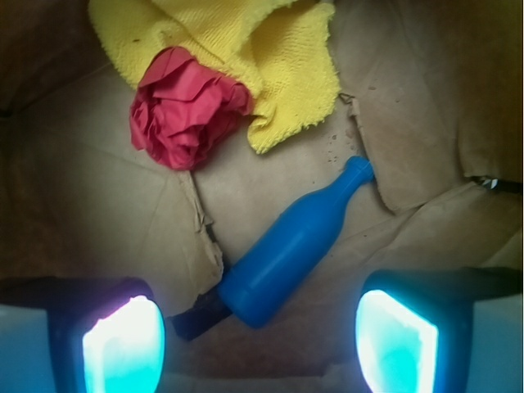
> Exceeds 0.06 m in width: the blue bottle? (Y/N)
N
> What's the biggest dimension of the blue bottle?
0.112 m
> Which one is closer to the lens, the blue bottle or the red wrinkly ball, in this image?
the red wrinkly ball
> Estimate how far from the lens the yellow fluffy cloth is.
0.142 m
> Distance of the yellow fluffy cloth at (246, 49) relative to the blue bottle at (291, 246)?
0.107 m
